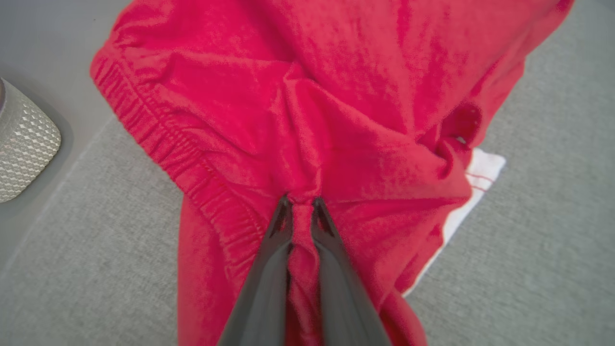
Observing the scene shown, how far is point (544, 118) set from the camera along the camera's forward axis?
119 mm

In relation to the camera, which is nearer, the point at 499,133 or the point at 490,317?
the point at 490,317

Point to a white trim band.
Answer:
[482,168]

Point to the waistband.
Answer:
(159, 143)

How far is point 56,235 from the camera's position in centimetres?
9.7

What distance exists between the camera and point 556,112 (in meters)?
0.121

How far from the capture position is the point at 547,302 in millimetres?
95

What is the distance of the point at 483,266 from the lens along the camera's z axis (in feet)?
0.316

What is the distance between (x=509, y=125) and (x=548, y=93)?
0.040m

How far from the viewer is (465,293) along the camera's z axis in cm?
9.3

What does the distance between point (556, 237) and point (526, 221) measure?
0.016 m

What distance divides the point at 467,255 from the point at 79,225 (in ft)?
0.549

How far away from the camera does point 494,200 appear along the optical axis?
0.104 m

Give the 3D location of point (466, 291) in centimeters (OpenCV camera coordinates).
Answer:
(6.5, 4.4, 9.3)

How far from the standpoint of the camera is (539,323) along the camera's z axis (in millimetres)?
92

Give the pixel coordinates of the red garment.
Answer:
(360,95)

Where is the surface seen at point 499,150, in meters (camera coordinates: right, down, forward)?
(0.093, -0.017, 0.110)

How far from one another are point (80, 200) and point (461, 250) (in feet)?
0.554
